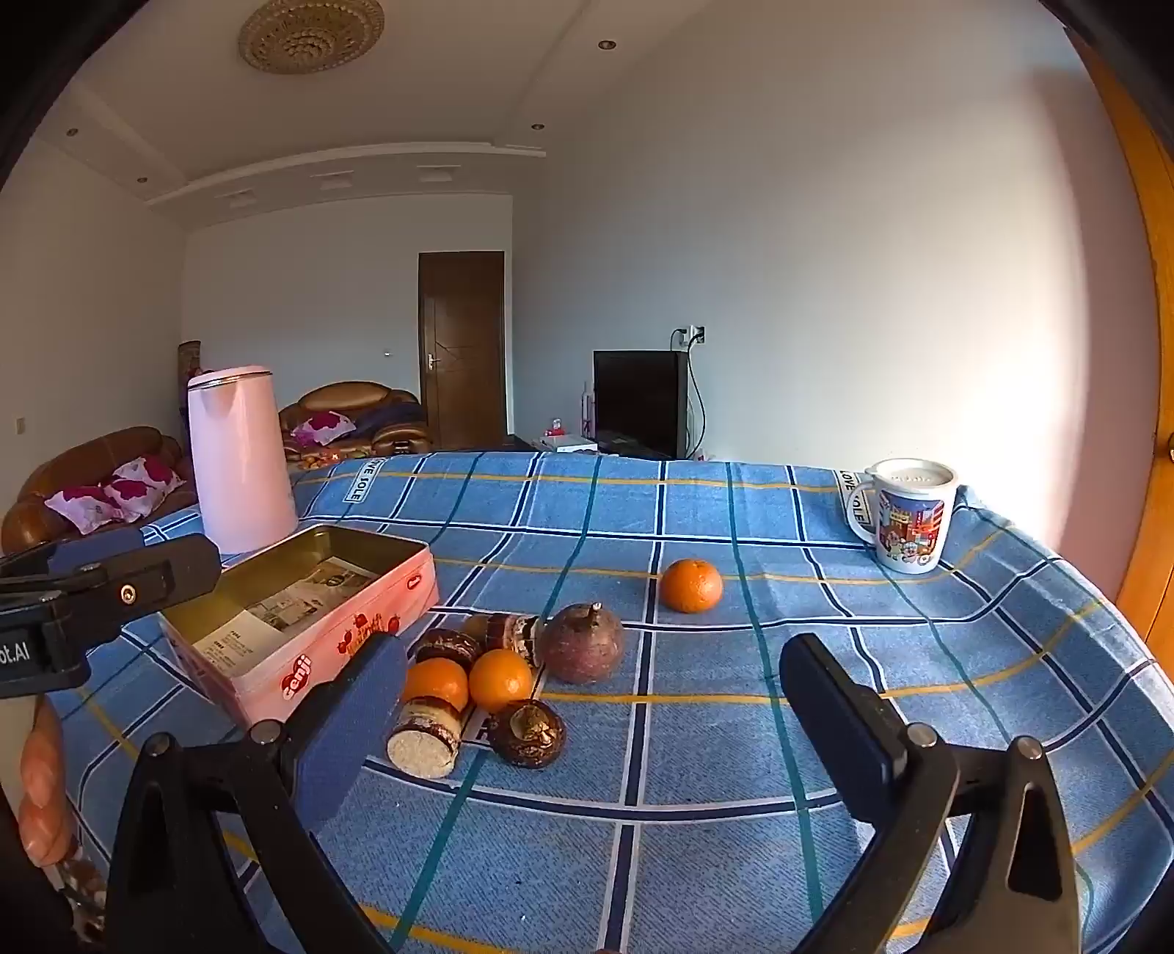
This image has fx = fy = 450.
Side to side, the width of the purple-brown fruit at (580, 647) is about 1.9 inches.
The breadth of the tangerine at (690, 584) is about 1.9 inches.
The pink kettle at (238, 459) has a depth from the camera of 15.6 inches.
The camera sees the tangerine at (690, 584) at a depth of 12.7 inches.
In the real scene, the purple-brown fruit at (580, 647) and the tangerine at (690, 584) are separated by 4.5 inches, point to point.
